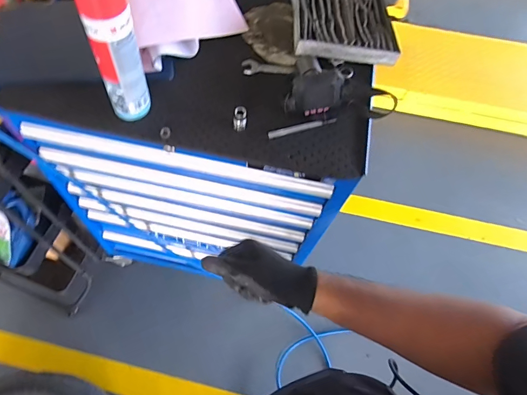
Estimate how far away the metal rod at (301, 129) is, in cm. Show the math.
Edge pixels: (267, 136), (336, 119)
True span ≈ 12.4 cm
Span in the image = √((336 − 267)² + (136 − 119)²) = 71 px
Focal length ≈ 360 px
Depth = focal length × true span ÷ span in the image = 360 × 12.4 ÷ 71 = 62.9 cm
